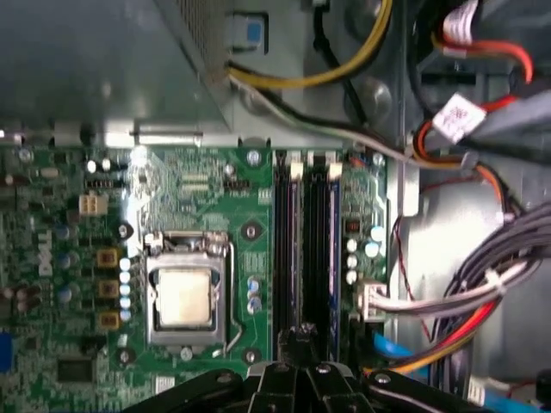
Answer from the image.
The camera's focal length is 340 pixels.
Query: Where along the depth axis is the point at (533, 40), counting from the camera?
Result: 0.162 meters.
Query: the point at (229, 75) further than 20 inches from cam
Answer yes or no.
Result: No.
